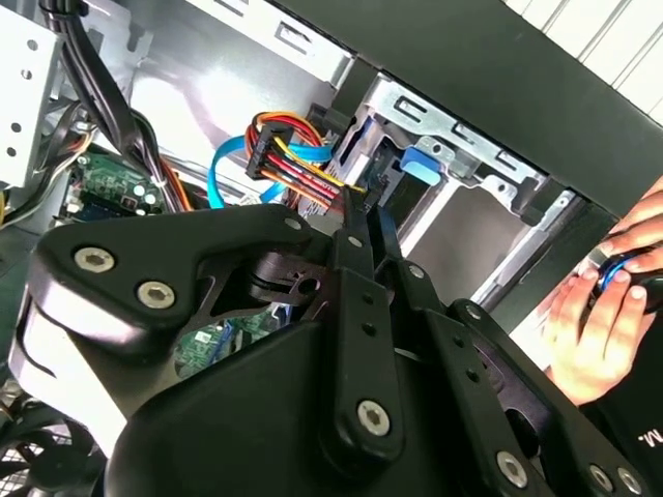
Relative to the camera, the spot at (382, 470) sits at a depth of 62 mm.
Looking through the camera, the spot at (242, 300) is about 109 mm away.
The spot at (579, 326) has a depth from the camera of 389 mm.
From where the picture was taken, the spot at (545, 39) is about 134 mm away.
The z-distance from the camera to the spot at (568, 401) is 96 mm.
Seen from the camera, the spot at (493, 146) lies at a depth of 154 mm.
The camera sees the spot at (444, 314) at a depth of 113 mm.
